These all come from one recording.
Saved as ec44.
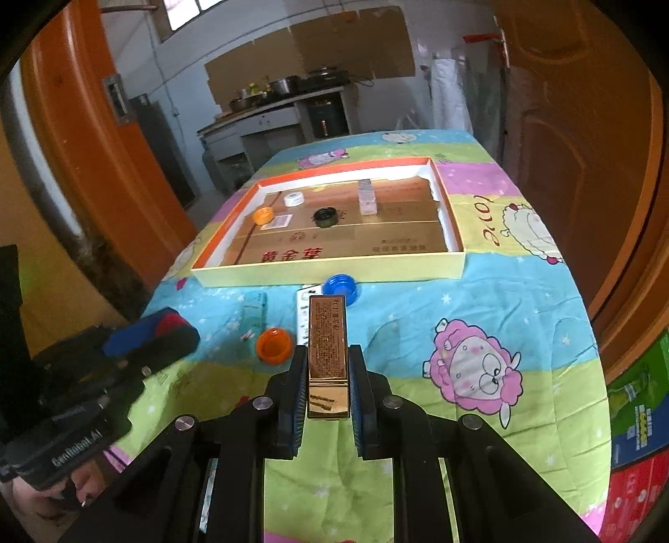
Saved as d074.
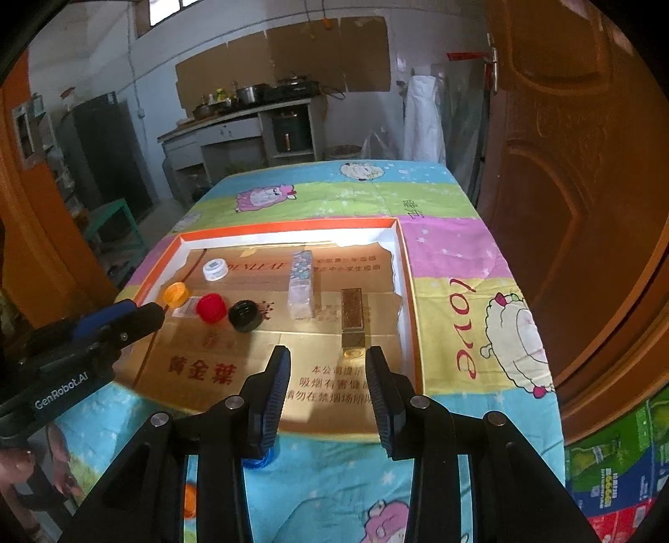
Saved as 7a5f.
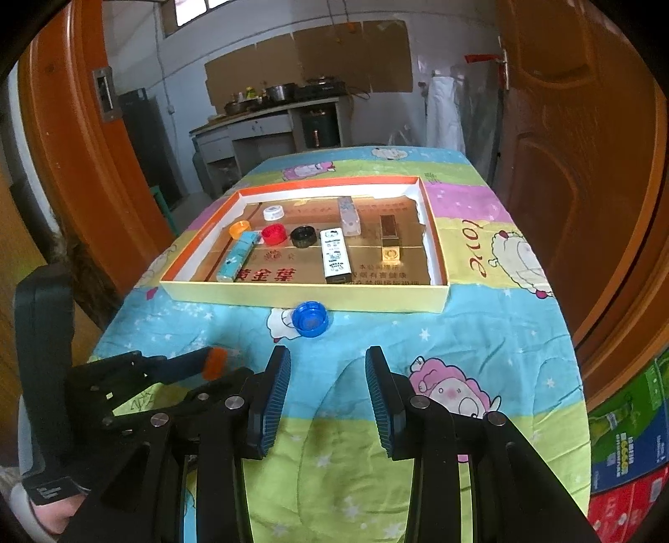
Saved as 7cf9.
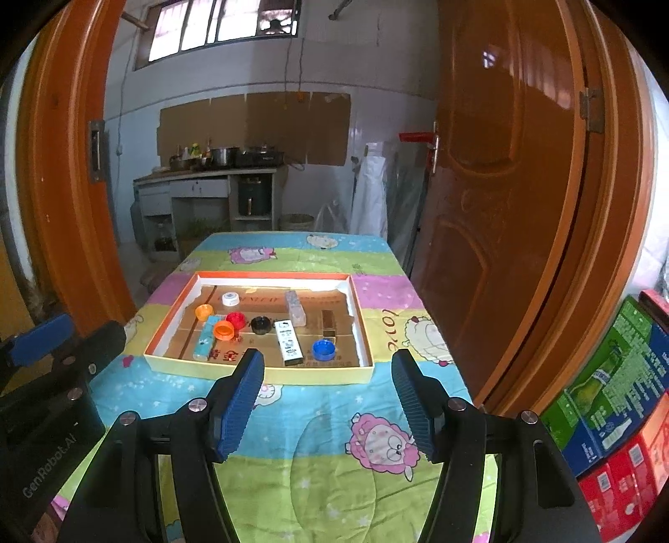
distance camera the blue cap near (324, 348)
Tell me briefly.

Approximately 343 mm.

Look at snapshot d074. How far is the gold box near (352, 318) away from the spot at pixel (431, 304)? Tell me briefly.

I'd say 84 mm.

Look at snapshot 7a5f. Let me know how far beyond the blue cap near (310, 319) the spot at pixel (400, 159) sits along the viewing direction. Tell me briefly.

by 282 mm

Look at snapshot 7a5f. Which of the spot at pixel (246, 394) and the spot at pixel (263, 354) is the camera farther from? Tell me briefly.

It's the spot at pixel (263, 354).

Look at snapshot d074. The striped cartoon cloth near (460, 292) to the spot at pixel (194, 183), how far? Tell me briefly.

Roughly 2155 mm.

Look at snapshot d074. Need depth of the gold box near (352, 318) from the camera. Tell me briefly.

206 mm.

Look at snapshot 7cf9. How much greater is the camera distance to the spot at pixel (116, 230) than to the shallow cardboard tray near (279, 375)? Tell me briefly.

1883 mm.

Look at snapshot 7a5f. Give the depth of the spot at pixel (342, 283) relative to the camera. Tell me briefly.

About 250 mm.

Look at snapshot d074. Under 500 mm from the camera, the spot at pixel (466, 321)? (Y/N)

Y

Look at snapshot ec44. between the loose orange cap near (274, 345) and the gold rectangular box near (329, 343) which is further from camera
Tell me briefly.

I'd go with the loose orange cap.

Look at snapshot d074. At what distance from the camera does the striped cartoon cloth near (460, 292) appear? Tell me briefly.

Approximately 238 mm.

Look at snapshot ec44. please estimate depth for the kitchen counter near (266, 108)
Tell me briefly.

I'd say 1418 mm.

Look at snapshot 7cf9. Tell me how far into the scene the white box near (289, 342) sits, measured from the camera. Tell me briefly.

Approximately 343 mm.

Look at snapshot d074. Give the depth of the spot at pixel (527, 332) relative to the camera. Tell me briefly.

193 mm or so.

